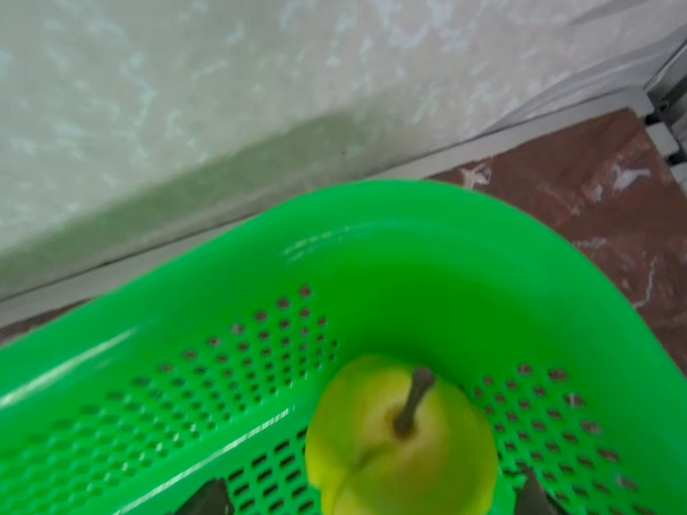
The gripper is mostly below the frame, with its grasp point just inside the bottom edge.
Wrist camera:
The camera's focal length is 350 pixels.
Q1. Where along the depth axis is the yellow-green pear seen at (398, 468), counting from the camera?
A1. The yellow-green pear seen at (398, 468) lies at roughly 0.112 m from the camera.

Q2. Work out how far left or right the yellow-green pear seen at (398, 468) is from the claw.
A2. For the fingers to line up with the yellow-green pear seen at (398, 468), the hand should shift 0.009 m right.

